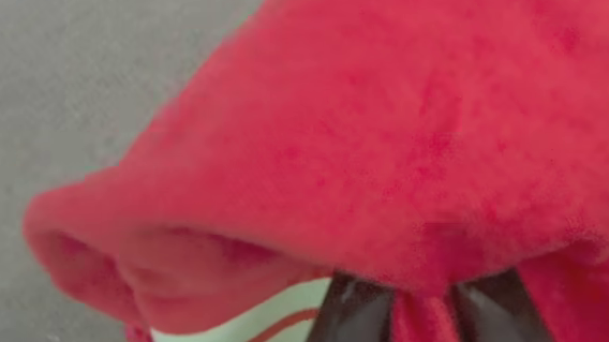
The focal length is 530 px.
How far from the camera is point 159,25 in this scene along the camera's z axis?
29.0 cm

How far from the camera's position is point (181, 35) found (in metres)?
0.285

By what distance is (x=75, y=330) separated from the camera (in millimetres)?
229

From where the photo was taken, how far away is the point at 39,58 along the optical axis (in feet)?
0.969

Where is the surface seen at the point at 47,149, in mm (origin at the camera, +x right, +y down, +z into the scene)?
(-114, -11, 268)

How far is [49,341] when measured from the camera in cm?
23.0

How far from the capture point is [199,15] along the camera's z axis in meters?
0.289

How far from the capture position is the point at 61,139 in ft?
0.881

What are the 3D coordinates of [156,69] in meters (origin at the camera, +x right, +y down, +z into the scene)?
(-0.071, -0.051, 0.277)

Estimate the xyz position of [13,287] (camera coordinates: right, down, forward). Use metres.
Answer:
(-0.114, 0.046, 0.242)

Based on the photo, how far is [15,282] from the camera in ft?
0.797

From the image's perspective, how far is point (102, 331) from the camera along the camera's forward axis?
0.228 m
